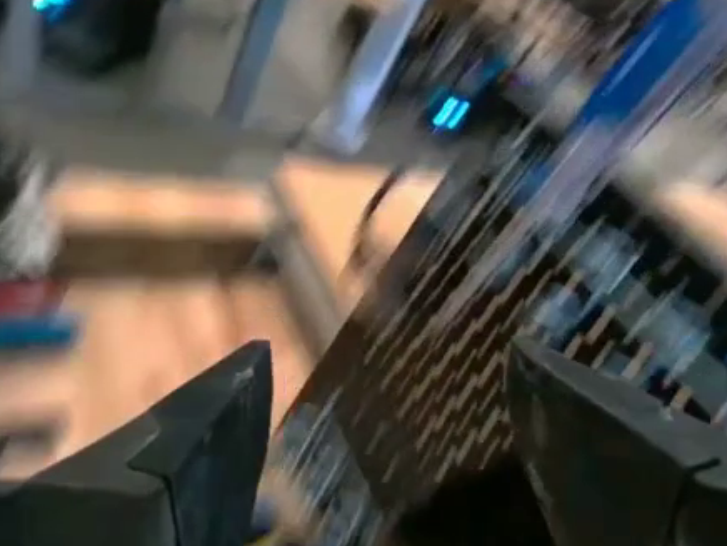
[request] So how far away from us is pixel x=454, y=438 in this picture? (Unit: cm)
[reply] ~36 centimetres
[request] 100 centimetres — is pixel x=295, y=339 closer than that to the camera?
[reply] Yes
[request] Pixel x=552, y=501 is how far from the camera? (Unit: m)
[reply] ~0.09 metres
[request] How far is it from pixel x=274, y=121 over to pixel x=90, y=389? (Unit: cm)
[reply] ~222 centimetres
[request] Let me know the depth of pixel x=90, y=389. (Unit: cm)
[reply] ~51 centimetres
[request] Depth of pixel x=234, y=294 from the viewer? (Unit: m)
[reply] ~0.69 metres
